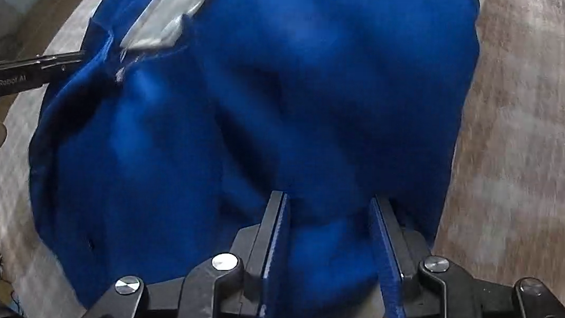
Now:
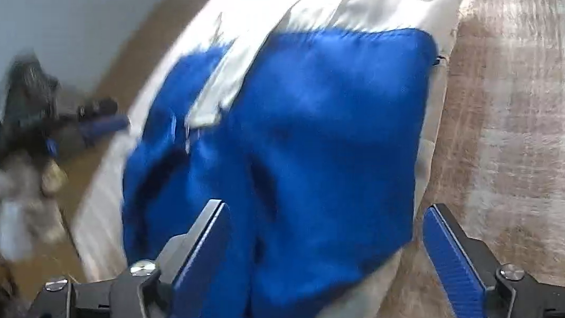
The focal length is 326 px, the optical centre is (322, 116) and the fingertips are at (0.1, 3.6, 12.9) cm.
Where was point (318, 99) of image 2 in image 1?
[323, 39]
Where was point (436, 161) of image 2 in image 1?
[459, 140]
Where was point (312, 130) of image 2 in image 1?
[311, 78]
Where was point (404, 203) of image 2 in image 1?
[437, 188]
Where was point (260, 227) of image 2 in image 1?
[226, 190]
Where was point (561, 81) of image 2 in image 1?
out of view
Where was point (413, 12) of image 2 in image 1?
out of view
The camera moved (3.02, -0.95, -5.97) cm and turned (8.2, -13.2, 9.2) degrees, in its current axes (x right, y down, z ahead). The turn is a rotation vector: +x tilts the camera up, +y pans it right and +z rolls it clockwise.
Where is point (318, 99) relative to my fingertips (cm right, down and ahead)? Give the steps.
In image 1: (323, 39)
Lens distortion: small
Corrected for the turn = (323, 39) rotated by (-8.2, 13.2, -9.2) degrees = (390, 81)
Parallax in x = 390 - 318 = 72 px
Pixels from centre = 390 - 322 = 68 px
Depth = (focal length * move right - pixels from centre * move ahead) / parallax = (326 * 3.02 - 68 * (-5.97)) / 72 = (984.52 - (-405.96)) / 72 = 1390.48 / 72 = 19.3 cm
Right of the camera = (x - centre x) * depth / focal length = (318 - 322) * 19.3 / 326 = -0.2 cm
Down from the camera = (y - centre y) * depth / focal length = (99 - 116) * 19.3 / 326 = -1.0 cm
From the fingertips = (right, down, depth) - fingertips = (-0.2, -1.0, 19.3) - (0.1, 3.6, 12.9) = (-0.3, -4.6, 6.4) cm
Between the fingers? no
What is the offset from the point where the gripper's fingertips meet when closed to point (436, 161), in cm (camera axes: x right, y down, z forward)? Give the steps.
In image 1: (459, 140)
Lens distortion: small
Corrected for the turn = (459, 140) rotated by (-8.2, 13.2, -9.2) degrees = (569, 162)
Parallax in x = 569 - 436 = 133 px
Pixels from centre = 569 - 322 = 247 px
Depth = (focal length * move right - pixels from centre * move ahead) / parallax = (326 * 3.02 - 247 * (-5.97)) / 133 = (984.52 - (-1474.59)) / 133 = 2459.11 / 133 = 18.5 cm
Right of the camera ~ 6.8 cm
Down from the camera ~ 2.7 cm
From the fingertips = (right, down, depth) - fingertips = (6.8, 2.7, 18.5) - (0.1, 3.6, 12.9) = (6.7, -0.9, 5.6) cm
Between the fingers? no
